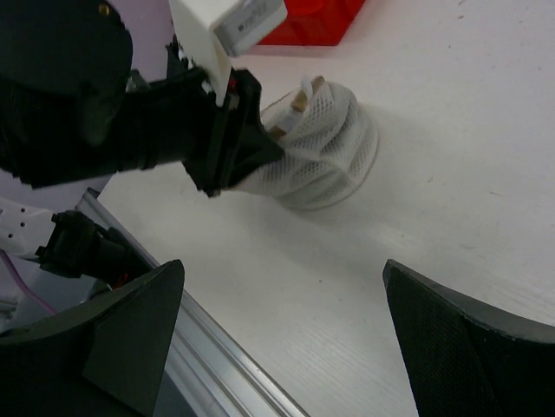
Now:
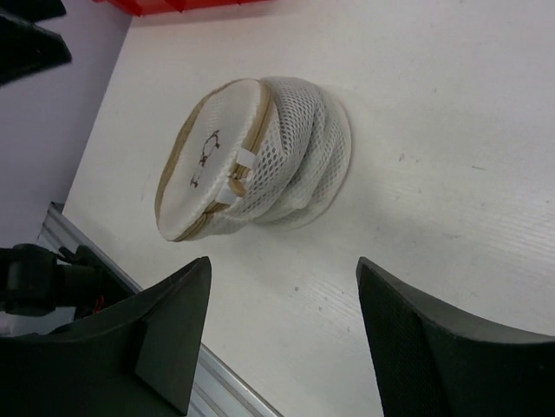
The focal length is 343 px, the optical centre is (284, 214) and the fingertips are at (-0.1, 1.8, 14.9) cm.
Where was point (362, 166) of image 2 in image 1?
[384, 170]
